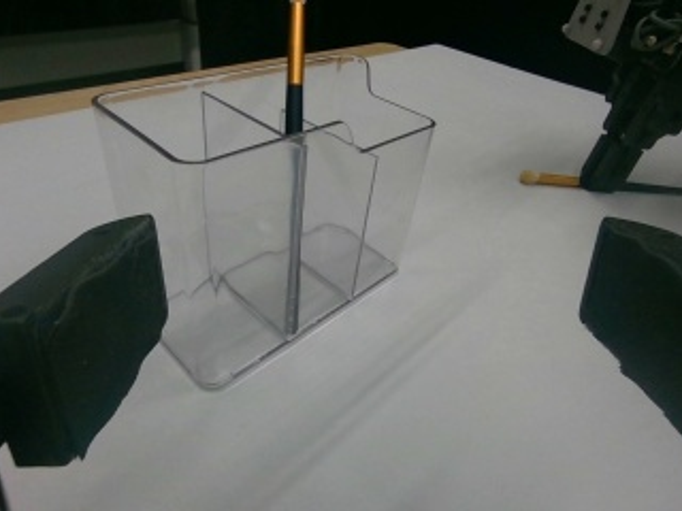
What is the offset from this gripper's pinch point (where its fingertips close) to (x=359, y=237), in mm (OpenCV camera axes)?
(-2, -10, 96)

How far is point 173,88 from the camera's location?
174 mm

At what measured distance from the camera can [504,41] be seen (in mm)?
1058

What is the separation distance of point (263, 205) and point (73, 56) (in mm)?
1734

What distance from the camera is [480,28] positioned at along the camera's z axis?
1.099m

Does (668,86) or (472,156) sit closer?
(668,86)

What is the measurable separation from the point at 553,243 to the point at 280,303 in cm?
20.0

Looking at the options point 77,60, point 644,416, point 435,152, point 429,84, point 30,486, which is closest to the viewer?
point 30,486

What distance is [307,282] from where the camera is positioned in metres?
0.194

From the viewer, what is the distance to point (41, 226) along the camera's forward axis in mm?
256

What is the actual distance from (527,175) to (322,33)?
1.383 meters

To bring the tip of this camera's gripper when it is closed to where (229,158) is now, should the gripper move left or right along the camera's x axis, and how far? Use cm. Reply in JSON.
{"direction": "left", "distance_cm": 4.1}

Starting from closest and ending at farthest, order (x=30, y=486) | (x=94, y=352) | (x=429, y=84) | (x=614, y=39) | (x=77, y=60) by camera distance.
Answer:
(x=94, y=352) < (x=30, y=486) < (x=614, y=39) < (x=429, y=84) < (x=77, y=60)

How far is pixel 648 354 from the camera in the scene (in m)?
0.077

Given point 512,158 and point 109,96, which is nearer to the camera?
point 109,96

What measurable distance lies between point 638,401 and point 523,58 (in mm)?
1013

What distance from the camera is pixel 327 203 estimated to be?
175mm

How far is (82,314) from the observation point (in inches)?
2.60

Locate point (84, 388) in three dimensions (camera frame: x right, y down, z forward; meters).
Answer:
(-0.037, 0.019, 0.067)

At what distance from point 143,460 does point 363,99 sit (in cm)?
18.4

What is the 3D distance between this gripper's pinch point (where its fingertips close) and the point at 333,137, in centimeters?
6.4

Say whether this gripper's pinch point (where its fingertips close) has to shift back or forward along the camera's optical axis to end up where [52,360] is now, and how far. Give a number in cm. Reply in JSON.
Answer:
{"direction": "back", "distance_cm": 5.1}

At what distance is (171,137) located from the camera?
18.3cm

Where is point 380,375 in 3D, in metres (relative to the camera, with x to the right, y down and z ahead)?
(0.017, 0.052, 0.201)

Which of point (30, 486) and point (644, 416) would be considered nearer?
point (30, 486)

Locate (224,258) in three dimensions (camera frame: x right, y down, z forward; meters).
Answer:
(-0.038, 0.001, 0.151)

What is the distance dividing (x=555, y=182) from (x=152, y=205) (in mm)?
322
